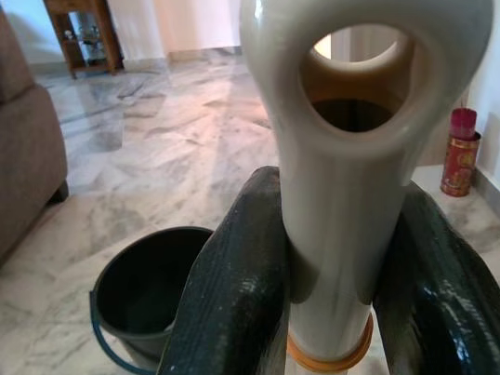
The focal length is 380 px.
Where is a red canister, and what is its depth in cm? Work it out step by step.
Pixel: (460, 151)
Endpoints: (446, 150), (475, 154)
Apparent span = √((475 − 446)² + (154 − 150)²) = 29 px
Real span ≈ 9.0 cm
Depth = focal length × real span ÷ apparent span = 380 × 9.0 ÷ 29 = 117.9 cm
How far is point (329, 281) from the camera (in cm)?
7.2
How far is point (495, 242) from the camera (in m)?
1.105
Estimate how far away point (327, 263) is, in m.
0.068
